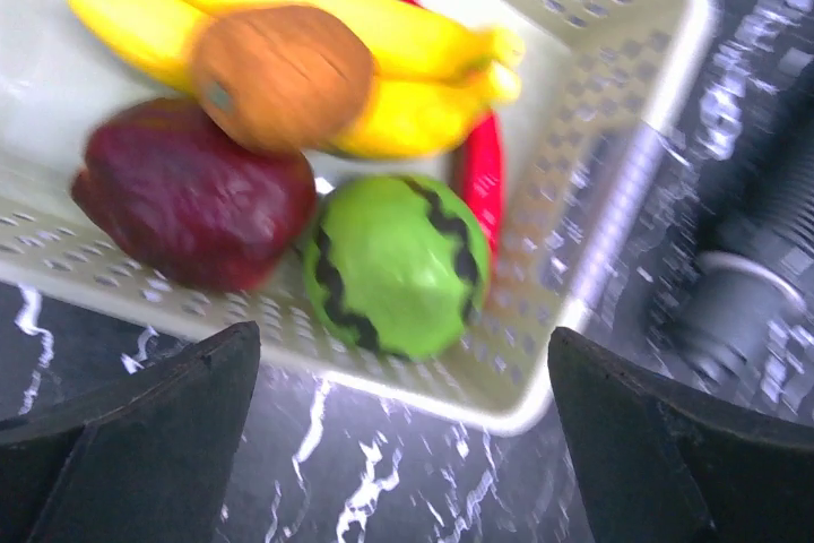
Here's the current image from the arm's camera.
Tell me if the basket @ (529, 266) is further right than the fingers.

yes

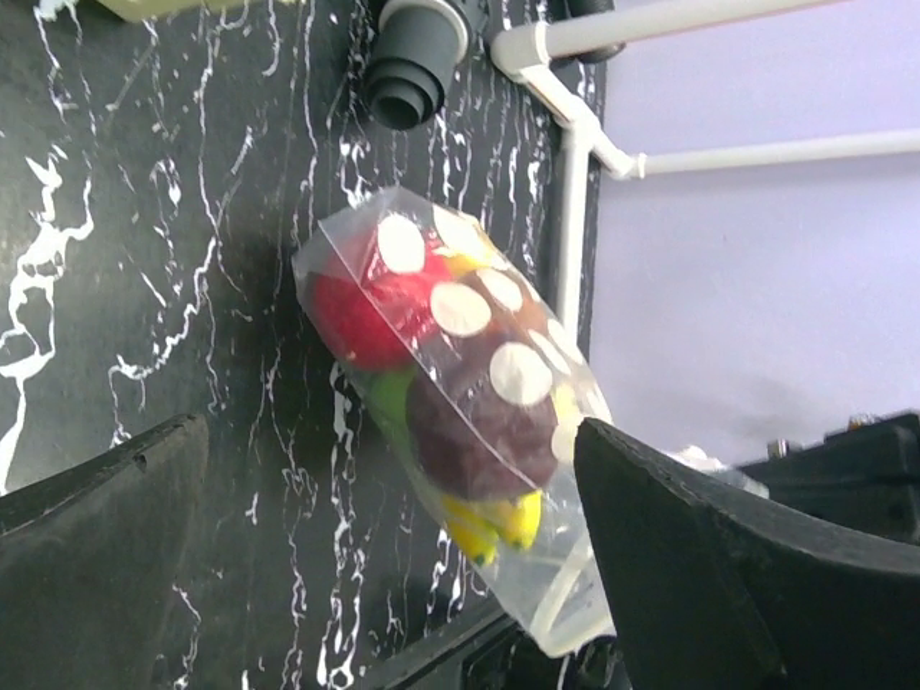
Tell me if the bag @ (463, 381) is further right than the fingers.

yes

